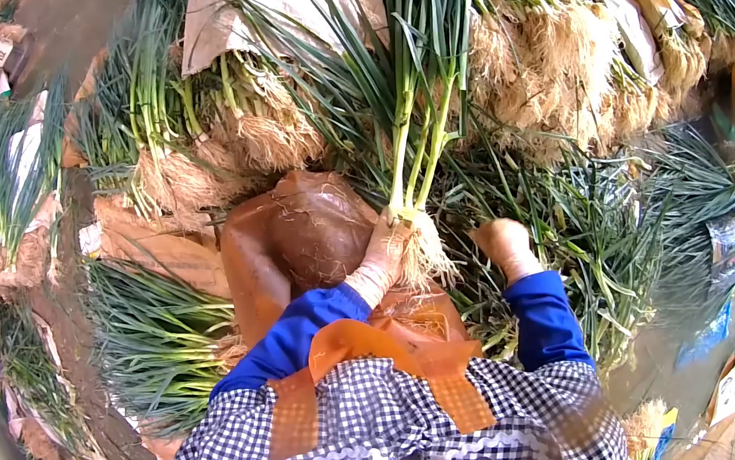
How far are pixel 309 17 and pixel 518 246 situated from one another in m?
0.55

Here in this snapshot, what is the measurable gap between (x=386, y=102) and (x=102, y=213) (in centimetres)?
95.5

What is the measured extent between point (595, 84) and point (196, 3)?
33.46 inches

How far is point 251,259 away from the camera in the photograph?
551 mm

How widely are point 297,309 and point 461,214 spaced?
1.512ft

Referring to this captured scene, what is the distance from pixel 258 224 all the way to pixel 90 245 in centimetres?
101.9

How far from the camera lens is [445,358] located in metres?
0.34

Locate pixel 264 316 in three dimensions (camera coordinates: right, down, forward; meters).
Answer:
(-0.179, 0.154, 0.541)

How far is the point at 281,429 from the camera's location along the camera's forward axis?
0.781 ft

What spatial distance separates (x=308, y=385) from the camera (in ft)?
0.95

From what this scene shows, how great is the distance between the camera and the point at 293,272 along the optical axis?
0.57 metres

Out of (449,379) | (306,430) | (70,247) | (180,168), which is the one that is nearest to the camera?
(306,430)

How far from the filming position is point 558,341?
1.325 ft

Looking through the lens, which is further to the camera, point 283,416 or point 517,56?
point 517,56

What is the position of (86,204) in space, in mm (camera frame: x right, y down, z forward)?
(-1166, -76, 977)

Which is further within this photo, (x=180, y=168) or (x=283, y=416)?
(x=180, y=168)

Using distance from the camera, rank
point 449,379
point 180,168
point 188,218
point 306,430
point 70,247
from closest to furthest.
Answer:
point 306,430, point 449,379, point 180,168, point 188,218, point 70,247

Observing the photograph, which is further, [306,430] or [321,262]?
[321,262]

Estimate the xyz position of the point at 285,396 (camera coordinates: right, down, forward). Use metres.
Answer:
(-0.078, 0.166, 0.285)

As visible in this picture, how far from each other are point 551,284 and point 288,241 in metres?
0.43

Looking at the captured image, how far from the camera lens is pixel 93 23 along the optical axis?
1.51 metres

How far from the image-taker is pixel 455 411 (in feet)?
0.84

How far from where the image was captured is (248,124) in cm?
47.7
